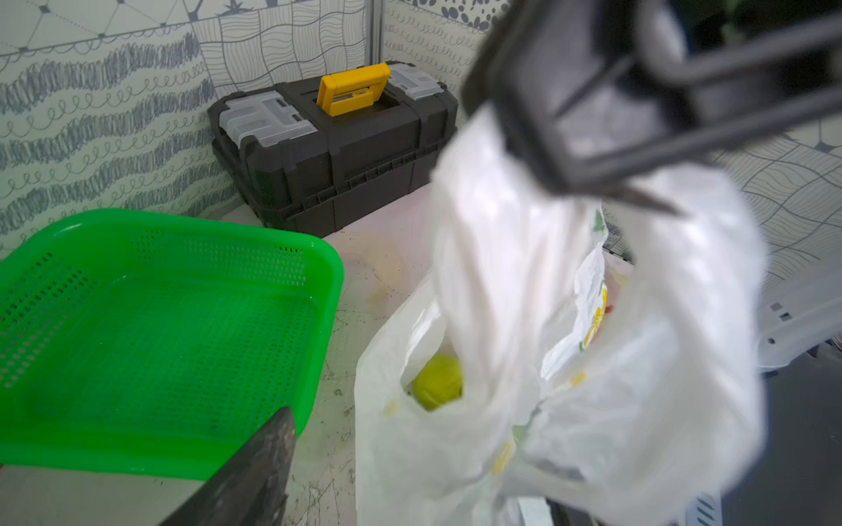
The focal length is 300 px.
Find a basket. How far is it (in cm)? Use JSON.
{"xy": [168, 318], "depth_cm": 41.1}
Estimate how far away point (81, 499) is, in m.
0.297
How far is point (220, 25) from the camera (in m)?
0.434
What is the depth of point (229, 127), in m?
0.409
